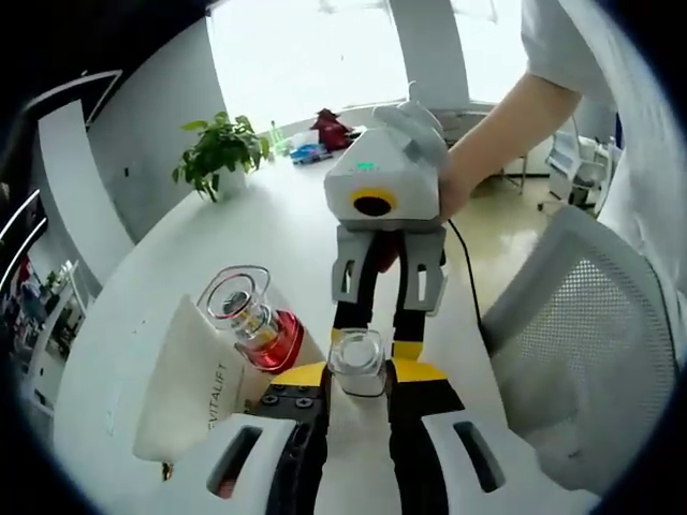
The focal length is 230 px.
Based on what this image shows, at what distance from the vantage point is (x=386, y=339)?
0.790 ft

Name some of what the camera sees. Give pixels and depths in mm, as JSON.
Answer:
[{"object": "white box", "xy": [191, 382], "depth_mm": 52}, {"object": "red-based bottle", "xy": [258, 320], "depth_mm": 101}]

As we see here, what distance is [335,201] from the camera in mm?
141

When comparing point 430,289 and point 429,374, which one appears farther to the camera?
point 430,289

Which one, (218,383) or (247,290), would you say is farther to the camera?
(247,290)

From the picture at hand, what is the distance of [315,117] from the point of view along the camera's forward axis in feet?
6.283

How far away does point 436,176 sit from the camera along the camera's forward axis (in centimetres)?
14.3

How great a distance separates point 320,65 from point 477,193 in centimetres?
201.5

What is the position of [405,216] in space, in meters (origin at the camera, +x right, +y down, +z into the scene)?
(0.037, -0.027, 0.144)

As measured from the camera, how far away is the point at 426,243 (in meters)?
0.162

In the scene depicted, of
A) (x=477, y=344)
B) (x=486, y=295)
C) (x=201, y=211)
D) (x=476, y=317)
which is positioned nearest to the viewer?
(x=477, y=344)

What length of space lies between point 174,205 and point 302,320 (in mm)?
3025

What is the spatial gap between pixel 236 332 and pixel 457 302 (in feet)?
0.824

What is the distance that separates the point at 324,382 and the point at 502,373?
21.2cm

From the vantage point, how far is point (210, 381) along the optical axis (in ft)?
0.200

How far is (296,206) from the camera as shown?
0.562 m

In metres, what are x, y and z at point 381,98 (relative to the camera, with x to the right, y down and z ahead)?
(0.326, -1.572, 1.833)

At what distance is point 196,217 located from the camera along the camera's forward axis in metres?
0.732
